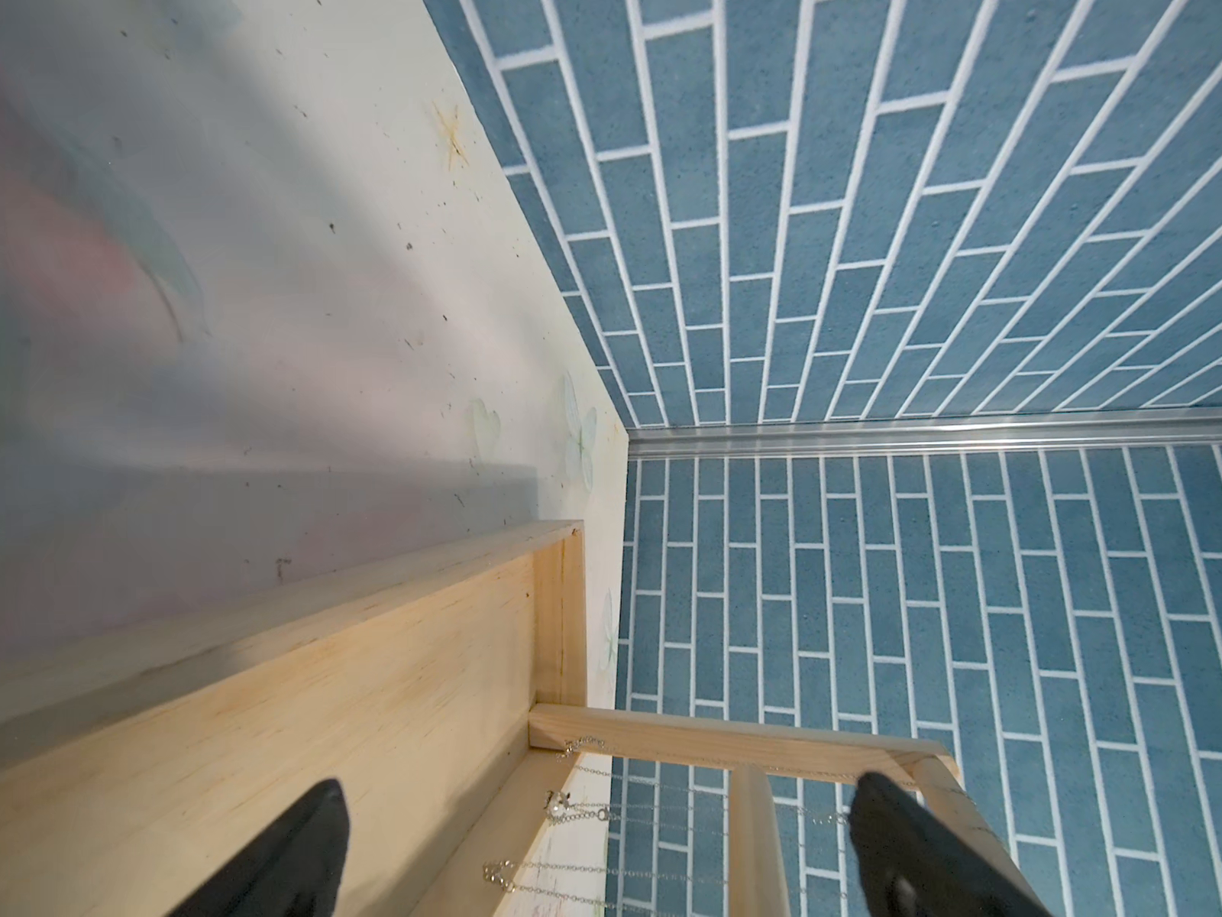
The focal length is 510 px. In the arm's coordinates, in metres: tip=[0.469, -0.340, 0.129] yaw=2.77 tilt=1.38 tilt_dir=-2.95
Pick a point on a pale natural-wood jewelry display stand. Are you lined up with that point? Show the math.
Pale natural-wood jewelry display stand: at (2, 823)
Where the gripper would land, going straight down: (168, 738)
Offset right in the image ≈ -0.029 m
Offset up in the image ≈ -0.004 m
Image right, in the arm's axes = (cos(yaw), sin(yaw)) = (cos(2.77), sin(2.77)) = (-0.932, 0.363)
Image up, in the arm's axes = (-sin(yaw), cos(yaw)) = (-0.363, -0.932)
Move = offset right * image right + offset up * image up = -0.029 * (-0.932, 0.363) + (-0.004) * (-0.363, -0.932) = (0.028, -0.007) m
New position = tip + move = (0.469, -0.340) + (0.028, -0.007) = (0.497, -0.347) m
Distance to move = sqrt(0.028^2 + (-0.007)^2) = 0.029 m
Lined up (within 0.02 m)? 0.029 >= 0.02, so no
